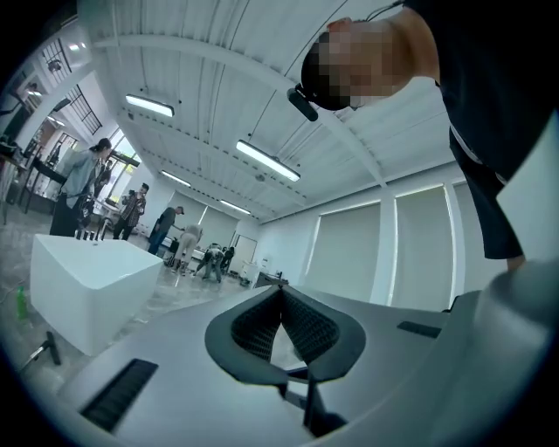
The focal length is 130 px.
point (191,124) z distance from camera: 76in.
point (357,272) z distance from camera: 78in.
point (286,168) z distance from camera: 84in.
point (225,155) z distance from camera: 102in.
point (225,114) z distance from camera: 67in.
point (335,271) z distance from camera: 92in.
